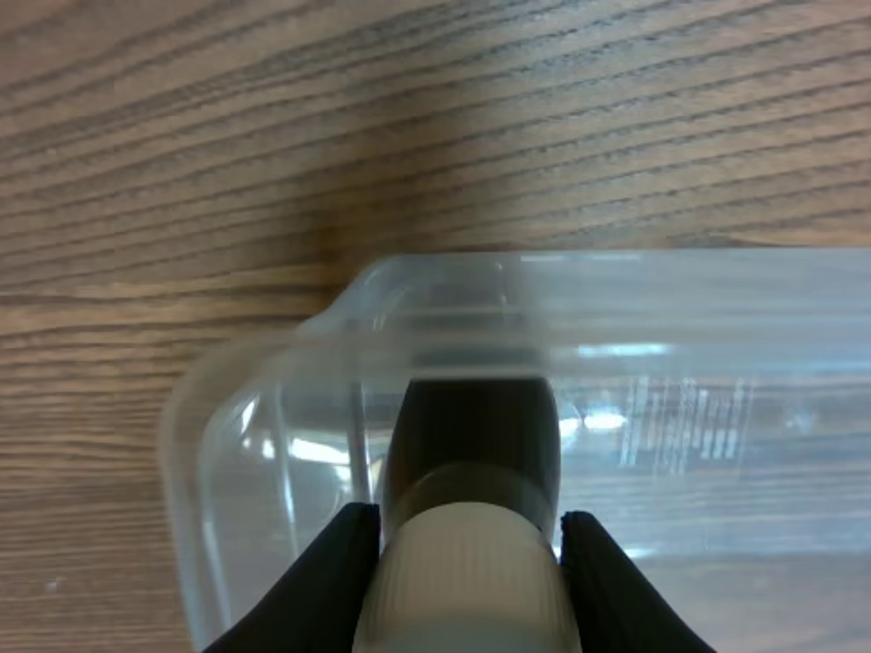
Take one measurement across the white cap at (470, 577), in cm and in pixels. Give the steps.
Actual size ≈ 2.5 cm
Opposite edges: (374, 577), (561, 577)
Size in pixels = 561 - 374 = 187 px
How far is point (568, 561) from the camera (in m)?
0.085
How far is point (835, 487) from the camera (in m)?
0.208
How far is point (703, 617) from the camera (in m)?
0.229
